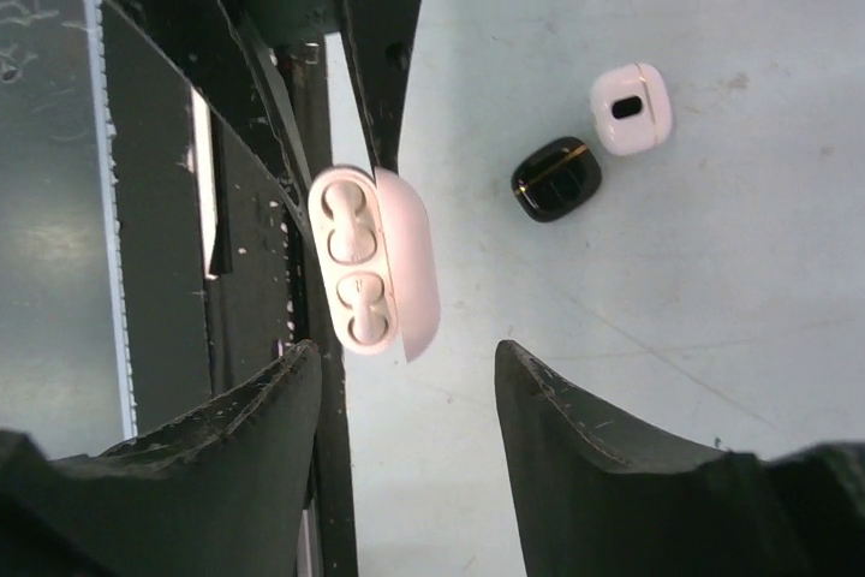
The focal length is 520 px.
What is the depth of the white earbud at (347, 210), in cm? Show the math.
True span ≈ 2.7 cm
Opposite edges: (345, 181), (353, 262)
Span in pixels = √((353 - 345)² + (262 - 181)²) = 81 px
Distance = focal length × true span / span in pixels = 520 × 2.7 / 81 = 17.3 cm
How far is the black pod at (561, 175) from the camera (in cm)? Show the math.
True span ≈ 5.2 cm
Opposite edges: (520, 203), (592, 155)
Span in pixels = √((592 - 520)² + (203 - 155)²) = 87 px
Distance = focal length × true span / span in pixels = 520 × 5.2 / 87 = 31.1 cm
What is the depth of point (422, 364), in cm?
35.5
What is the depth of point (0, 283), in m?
0.368
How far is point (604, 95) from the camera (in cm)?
31.6
